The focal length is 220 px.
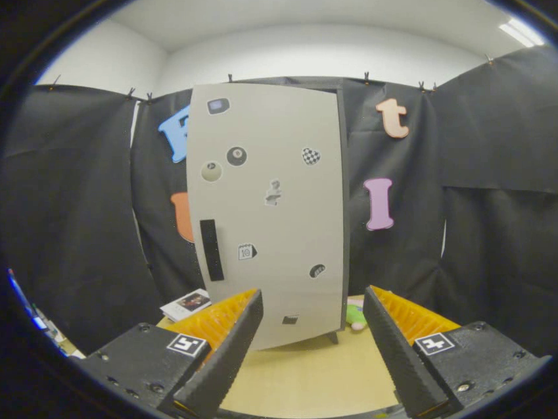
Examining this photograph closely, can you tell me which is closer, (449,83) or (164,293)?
(449,83)

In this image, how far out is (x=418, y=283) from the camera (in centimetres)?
100.2

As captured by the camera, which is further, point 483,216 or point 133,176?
point 133,176

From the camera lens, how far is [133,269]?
98.9 cm

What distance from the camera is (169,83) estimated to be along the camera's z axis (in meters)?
1.089

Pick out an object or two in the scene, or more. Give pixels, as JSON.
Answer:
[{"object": "cabinet door", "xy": [268, 212]}]

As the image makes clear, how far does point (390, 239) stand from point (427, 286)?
18.52 inches

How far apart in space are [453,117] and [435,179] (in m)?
0.437

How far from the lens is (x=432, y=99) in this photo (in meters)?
0.881

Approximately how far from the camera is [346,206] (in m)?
0.492

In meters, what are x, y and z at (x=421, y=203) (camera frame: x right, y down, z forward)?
(0.754, -0.041, 0.968)

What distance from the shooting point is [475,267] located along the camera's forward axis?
2.317 feet

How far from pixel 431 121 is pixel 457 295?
116.5 centimetres

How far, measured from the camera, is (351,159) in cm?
99.7

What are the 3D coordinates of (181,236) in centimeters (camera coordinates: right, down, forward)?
(-52.5, 16.0, 106.7)

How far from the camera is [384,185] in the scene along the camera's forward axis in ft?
3.229

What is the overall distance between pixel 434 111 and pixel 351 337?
141.3cm
